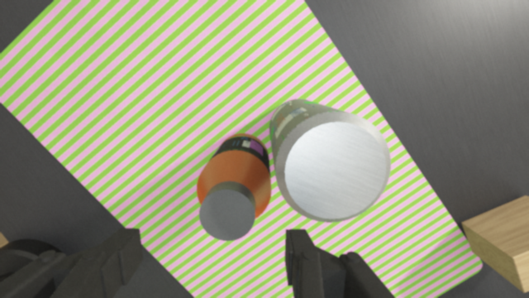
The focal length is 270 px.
By how much should the gripper move forward to bring its tips level with the can? Answer: 9 mm
By how much should the gripper move forward to bring its tips level with the bottle? Answer: 32 mm
By how much should the gripper move forward to bring its tips level with the block? Answer: 100 mm
